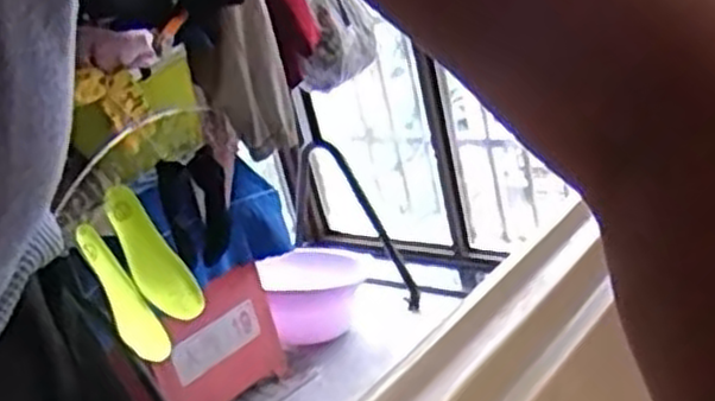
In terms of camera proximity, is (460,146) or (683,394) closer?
(683,394)

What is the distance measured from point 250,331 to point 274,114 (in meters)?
0.53

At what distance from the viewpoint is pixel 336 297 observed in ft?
7.19

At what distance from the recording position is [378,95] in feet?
8.09

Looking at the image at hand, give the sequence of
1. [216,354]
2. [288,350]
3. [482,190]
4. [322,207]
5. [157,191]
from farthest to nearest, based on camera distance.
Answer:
[322,207] → [482,190] → [288,350] → [216,354] → [157,191]

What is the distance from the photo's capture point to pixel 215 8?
4.878 feet

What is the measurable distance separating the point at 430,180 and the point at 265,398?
81.6 centimetres

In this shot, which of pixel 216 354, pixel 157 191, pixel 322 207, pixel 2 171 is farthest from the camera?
pixel 322 207

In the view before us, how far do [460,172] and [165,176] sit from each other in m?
1.08

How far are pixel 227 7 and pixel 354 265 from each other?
931mm

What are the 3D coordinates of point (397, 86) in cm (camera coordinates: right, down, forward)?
(11.2, -32.0, 241.5)

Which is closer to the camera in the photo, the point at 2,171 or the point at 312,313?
the point at 2,171

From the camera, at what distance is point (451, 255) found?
7.577 ft

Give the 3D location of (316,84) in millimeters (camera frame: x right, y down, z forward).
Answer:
(-89, -254, 1910)

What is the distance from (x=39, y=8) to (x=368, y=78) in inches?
88.23

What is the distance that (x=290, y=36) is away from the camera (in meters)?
1.60

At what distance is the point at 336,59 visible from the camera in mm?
1864

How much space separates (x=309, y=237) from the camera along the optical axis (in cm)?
260.3

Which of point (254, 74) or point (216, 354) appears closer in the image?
point (254, 74)

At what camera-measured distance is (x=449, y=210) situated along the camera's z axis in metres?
2.30

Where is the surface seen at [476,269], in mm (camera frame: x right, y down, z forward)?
(317, 185, 2275)

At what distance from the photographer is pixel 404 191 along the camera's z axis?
248.7cm

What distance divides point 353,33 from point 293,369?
78.4 centimetres
